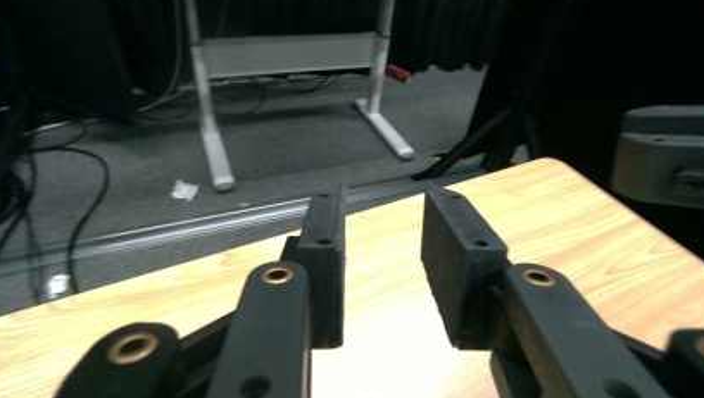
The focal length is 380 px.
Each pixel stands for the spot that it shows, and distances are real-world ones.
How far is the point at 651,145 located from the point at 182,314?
0.321 m

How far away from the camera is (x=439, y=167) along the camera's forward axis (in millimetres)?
1449

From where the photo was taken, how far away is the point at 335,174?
144.0 centimetres

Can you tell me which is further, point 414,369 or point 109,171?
point 109,171

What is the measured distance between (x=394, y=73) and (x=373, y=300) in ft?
6.641

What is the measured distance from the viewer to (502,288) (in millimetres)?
71

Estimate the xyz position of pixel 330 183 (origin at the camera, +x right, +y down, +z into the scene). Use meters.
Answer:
(-0.081, -0.058, 1.402)

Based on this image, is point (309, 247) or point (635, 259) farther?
point (635, 259)

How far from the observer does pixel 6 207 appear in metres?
1.140

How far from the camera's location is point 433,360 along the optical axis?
0.979ft

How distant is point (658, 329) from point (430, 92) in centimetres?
191.9

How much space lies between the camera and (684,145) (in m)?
0.126

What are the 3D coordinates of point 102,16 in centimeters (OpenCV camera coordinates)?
(-72.3, -53.1, 106.8)

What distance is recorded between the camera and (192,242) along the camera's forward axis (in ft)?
3.680

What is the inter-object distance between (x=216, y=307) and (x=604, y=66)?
1287 millimetres

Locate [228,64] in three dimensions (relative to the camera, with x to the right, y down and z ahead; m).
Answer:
(-0.468, -0.511, 1.411)

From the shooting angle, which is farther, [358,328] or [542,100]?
[542,100]

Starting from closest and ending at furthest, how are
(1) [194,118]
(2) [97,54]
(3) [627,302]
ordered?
(3) [627,302] < (2) [97,54] < (1) [194,118]

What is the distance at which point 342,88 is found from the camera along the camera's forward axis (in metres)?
1.976

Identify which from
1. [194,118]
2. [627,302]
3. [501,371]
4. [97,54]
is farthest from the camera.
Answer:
[194,118]

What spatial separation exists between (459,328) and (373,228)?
1.044ft

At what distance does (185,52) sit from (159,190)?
2.275 ft

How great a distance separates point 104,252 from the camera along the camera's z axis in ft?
3.474
